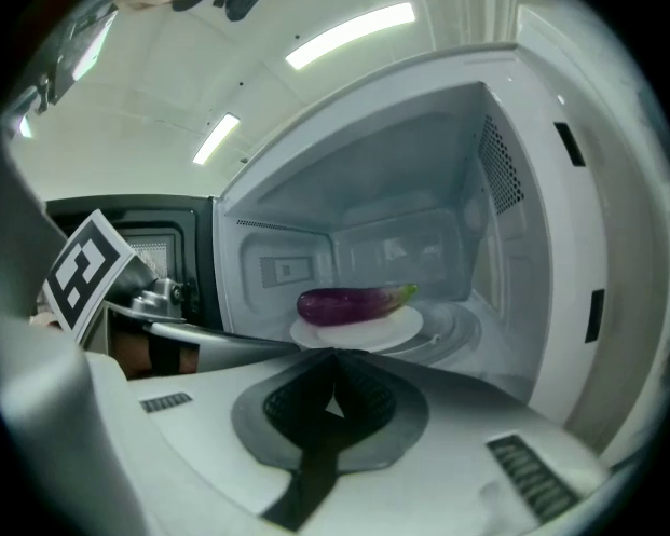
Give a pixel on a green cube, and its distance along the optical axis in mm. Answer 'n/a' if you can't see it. n/a
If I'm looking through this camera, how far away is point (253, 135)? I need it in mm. 2353
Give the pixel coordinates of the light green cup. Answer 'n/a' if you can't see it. n/a
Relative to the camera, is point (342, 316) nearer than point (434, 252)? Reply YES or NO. YES
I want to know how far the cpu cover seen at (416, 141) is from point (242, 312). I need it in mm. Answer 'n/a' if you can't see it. n/a
